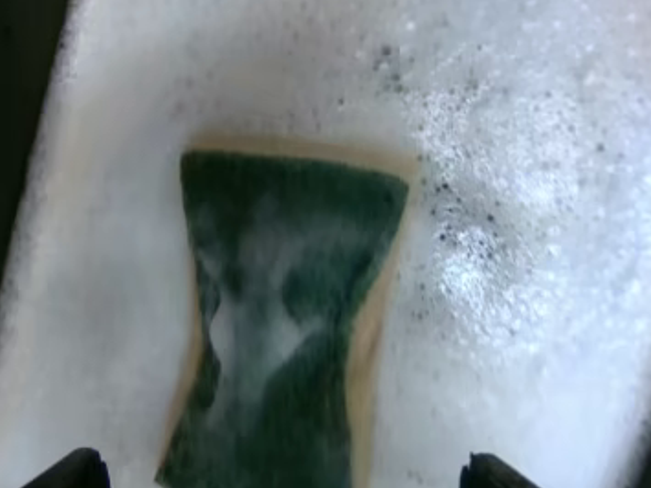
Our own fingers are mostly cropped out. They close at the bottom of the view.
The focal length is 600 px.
- Along the gripper's pointing direction, how far is the fingertip plane from the sponge at (283, 334) in inches?
- 1.8 in
